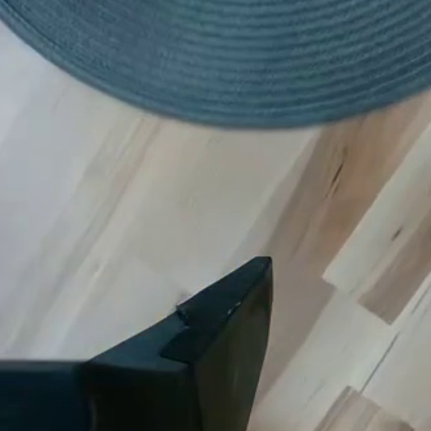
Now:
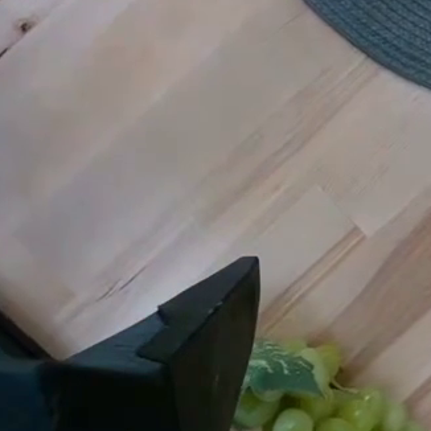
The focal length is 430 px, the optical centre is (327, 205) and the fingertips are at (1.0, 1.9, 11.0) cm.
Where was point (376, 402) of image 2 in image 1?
out of view
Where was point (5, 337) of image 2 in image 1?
out of view
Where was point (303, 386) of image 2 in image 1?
out of view
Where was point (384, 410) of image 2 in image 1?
out of view
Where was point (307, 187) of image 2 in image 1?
[125, 260]
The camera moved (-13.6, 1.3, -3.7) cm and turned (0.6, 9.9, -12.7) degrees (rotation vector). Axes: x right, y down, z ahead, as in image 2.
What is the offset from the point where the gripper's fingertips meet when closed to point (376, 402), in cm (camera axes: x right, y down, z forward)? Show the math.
In image 1: out of view, so can't triangulate
Depth ≈ 22.2 cm
Right of the camera = (x − centre x) × depth / focal length = (376 − 327) × 22.2 / 430 = 2.5 cm
Down from the camera = (y − centre y) × depth / focal length = (402 − 205) × 22.2 / 430 = 10.2 cm
From the fingertips = (right, down, depth) − fingertips = (2.5, 10.2, 22.2) − (1.0, 1.9, 11.0) = (1.5, 8.3, 11.2) cm
Between the fingers? no
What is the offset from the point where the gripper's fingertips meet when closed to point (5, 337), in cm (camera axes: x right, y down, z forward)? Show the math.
In image 1: out of view, so can't triangulate
Depth ≈ 22.0 cm
Right of the camera ≈ -16.7 cm
Down from the camera ≈ 6.9 cm
From the fingertips = (right, down, depth) − fingertips = (-16.7, 6.9, 22.0) − (1.0, 1.9, 11.0) = (-17.7, 5.0, 11.0) cm
Between the fingers? no
